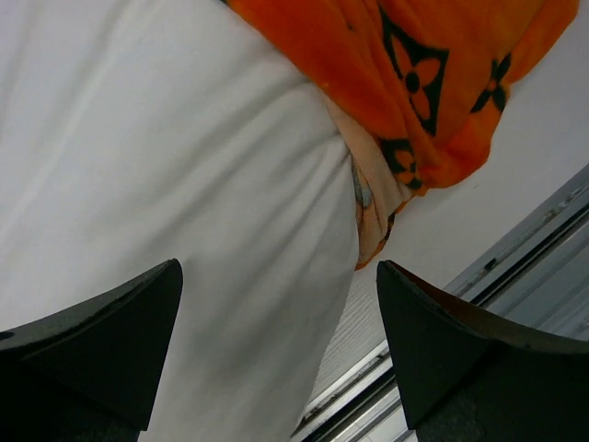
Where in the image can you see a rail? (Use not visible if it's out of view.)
(515, 267)
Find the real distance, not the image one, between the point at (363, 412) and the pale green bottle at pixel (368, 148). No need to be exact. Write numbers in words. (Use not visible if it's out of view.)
not visible
